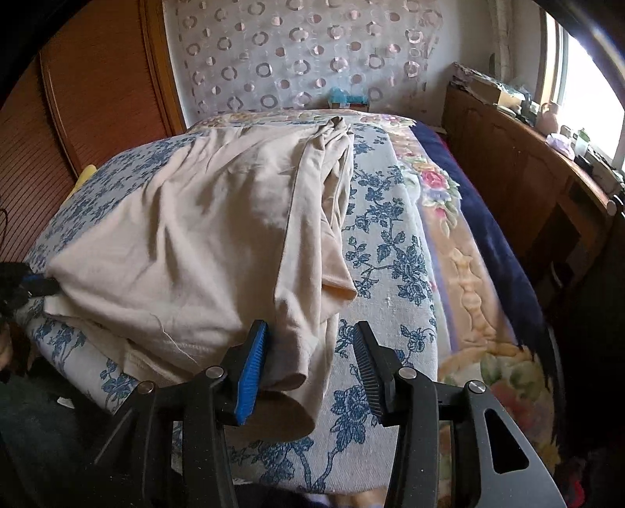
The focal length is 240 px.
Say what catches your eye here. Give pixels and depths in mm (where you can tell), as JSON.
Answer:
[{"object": "yellow cushion", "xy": [84, 178]}, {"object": "floral blanket", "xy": [461, 254], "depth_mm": 554}, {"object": "wooden panel", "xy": [98, 98]}, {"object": "garment", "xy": [195, 235], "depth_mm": 192}]

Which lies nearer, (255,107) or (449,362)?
(449,362)

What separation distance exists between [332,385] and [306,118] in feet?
4.423

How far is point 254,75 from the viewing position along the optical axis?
5.000 ft

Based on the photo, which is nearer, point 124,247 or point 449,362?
point 124,247

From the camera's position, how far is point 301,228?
170 mm

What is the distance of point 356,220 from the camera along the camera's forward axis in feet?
0.702

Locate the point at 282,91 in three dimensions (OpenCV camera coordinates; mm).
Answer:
(-231, -1472, 1642)

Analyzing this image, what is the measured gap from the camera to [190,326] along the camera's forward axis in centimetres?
13.6

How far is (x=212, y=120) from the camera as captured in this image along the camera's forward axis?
4.083 feet

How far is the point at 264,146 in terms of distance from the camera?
9.95 inches

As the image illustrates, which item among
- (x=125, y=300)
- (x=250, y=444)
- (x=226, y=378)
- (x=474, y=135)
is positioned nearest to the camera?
(x=226, y=378)

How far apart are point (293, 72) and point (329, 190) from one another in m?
1.986

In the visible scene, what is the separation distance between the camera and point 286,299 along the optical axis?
0.132 m

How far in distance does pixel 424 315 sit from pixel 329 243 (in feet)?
0.278

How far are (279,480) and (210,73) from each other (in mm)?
2424

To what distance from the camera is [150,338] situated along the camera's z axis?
0.133m

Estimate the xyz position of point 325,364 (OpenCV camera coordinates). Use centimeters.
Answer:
(0.8, 5.1, 12.6)
